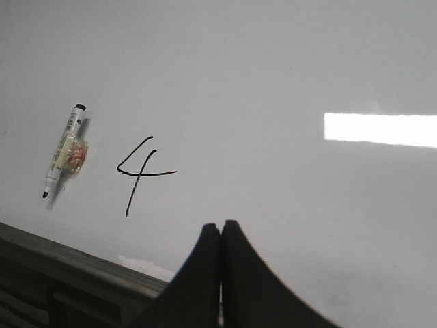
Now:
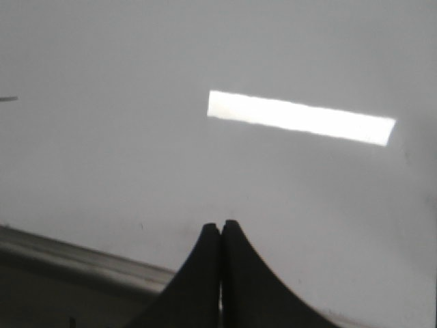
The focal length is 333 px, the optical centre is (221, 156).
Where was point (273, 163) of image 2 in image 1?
[419, 230]
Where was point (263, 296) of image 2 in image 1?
on the gripper
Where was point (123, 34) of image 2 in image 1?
[253, 110]
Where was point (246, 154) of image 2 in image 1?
[386, 220]
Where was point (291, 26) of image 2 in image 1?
[422, 80]
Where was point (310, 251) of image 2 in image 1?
out of view
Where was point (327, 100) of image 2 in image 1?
out of view
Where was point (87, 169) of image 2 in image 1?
hidden
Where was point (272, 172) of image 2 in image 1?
[418, 239]
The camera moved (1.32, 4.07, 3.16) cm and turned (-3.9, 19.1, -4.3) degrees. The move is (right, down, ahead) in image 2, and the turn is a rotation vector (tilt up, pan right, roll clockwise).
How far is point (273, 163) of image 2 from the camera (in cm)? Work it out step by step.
Same point in image 1: (419, 230)
Lens distortion: small
Corrected for the turn = (419, 230) rotated by (3.9, -19.1, 4.3) degrees = (284, 208)
Disparity in y = 208 - 163 = 45 px
Pixels from centre = 208 - 156 = 52 px
Depth = (focal length * move down - pixels from centre * move ahead) / disparity = (333 * 4.07 - 52 * 3.16) / 45 = (1355.31 - 164.32) / 45 = 1190.99 / 45 = 26.5 cm
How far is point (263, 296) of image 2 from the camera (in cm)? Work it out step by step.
Same point in image 1: it moves with the camera, so can't triangulate
Depth by eye ≈ 7.1 cm
